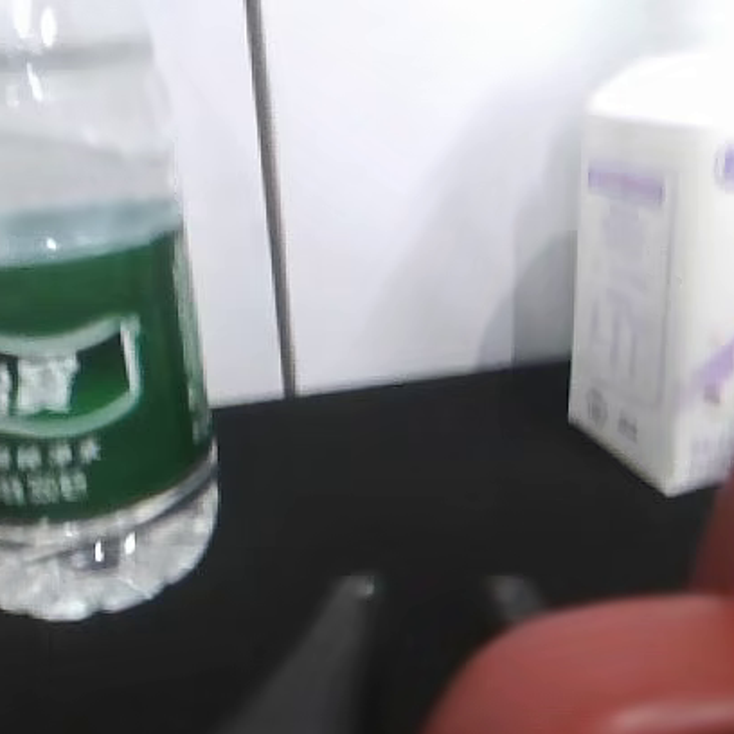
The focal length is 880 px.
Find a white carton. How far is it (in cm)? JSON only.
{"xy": [725, 153], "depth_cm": 20.0}
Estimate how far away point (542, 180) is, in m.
0.28
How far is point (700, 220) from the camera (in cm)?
20.6
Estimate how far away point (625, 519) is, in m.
0.22
